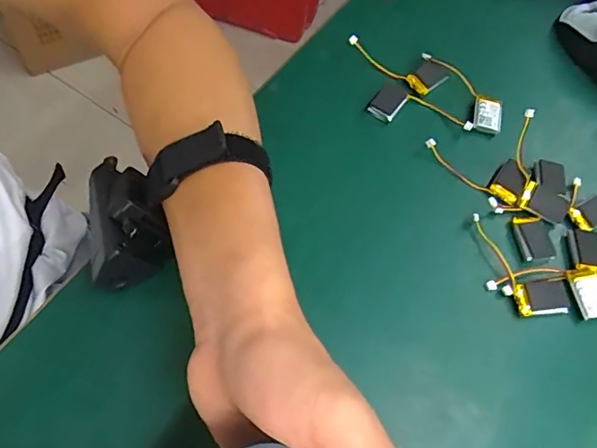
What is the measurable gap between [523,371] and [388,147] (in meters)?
0.175

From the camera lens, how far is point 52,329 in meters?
0.282

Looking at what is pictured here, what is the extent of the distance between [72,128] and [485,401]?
1.274 metres

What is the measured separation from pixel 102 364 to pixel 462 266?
231 millimetres

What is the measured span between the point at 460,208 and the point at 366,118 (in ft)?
0.312

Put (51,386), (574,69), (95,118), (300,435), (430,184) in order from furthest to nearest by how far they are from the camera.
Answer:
(95,118), (574,69), (430,184), (51,386), (300,435)

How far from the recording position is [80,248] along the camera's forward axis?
426mm

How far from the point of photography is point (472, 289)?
326mm

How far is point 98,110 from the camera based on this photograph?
4.173ft

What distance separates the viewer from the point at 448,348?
12.38 inches

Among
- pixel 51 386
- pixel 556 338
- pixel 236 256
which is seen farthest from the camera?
pixel 556 338

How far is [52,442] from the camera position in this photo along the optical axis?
0.252 m

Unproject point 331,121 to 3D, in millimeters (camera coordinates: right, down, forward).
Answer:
(25, -77, 377)

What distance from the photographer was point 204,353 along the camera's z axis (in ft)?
0.705

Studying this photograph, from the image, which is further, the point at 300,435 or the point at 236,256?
the point at 236,256

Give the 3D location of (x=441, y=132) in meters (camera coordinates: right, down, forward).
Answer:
(0.107, -0.069, 0.375)

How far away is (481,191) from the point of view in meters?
0.351

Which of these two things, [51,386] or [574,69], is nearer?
[51,386]

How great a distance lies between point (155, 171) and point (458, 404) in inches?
8.61

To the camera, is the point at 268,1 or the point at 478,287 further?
the point at 268,1

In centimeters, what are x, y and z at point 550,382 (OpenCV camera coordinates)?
(14.9, 9.4, 29.5)

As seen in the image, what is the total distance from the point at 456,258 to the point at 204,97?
0.638 ft

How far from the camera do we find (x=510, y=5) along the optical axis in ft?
1.506
